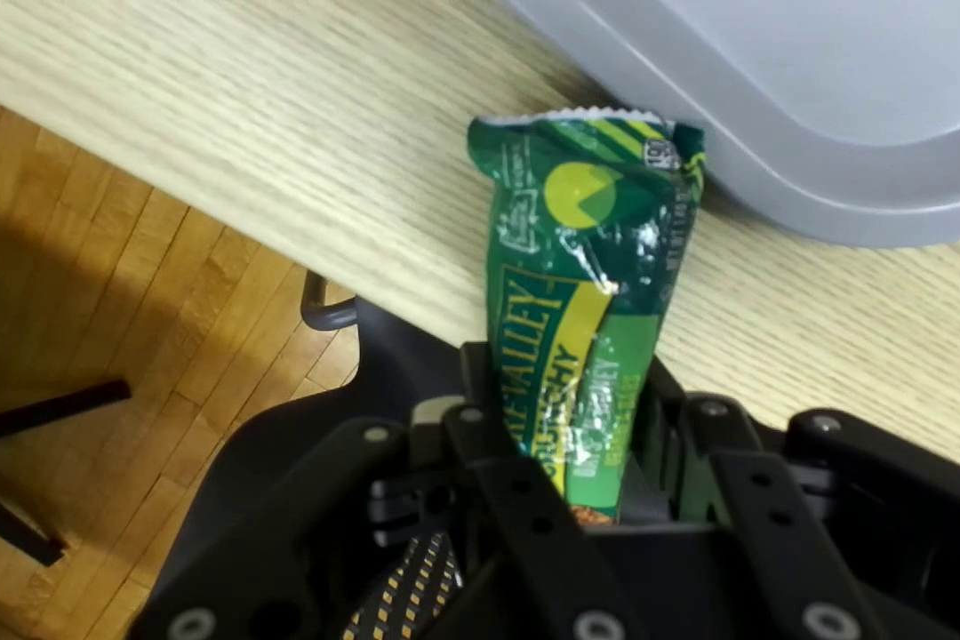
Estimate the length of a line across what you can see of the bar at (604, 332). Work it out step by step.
True span ≈ 8.9 cm
Endpoints: (582, 109), (620, 493)
Apparent span = √((620 - 582)² + (493 - 109)²) = 386 px
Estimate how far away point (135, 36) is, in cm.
16.3
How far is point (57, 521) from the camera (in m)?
1.362
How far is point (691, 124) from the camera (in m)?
0.143
